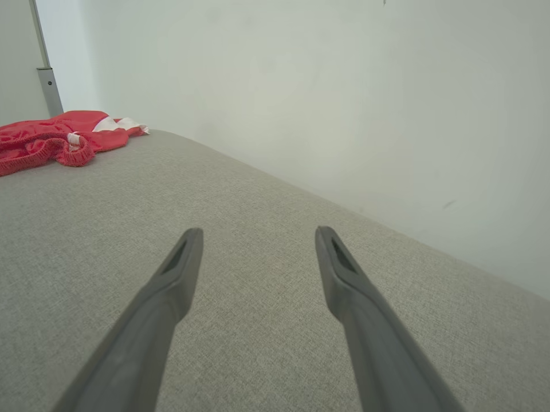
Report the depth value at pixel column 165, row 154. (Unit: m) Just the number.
0.43
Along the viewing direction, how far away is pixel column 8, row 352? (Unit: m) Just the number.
0.16
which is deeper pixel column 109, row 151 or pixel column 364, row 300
pixel column 109, row 151
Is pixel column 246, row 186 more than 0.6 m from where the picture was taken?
No.
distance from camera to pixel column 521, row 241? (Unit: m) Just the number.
0.38
